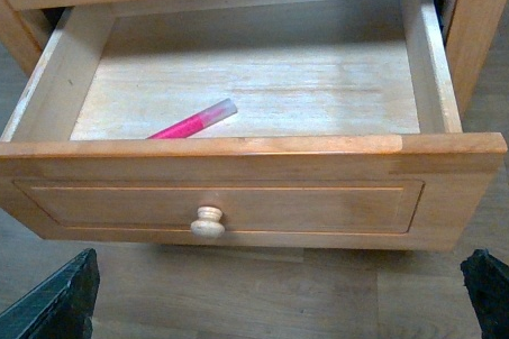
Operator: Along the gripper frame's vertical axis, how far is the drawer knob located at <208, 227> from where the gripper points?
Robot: Shift 13.1 cm down.
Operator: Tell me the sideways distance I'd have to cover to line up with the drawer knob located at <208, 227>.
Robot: I'd say 2.9 cm to the left.
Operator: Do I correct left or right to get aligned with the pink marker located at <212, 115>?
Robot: I'd say left.
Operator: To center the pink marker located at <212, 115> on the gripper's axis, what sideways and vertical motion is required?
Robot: Shift 3.2 cm to the left and 10.2 cm down.
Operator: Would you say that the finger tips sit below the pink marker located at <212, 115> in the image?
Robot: Yes.
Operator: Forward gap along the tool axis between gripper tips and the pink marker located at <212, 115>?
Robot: 30.4 cm in the pointing direction.
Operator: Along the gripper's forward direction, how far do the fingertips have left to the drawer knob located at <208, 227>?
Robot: That'd be 17.5 cm.
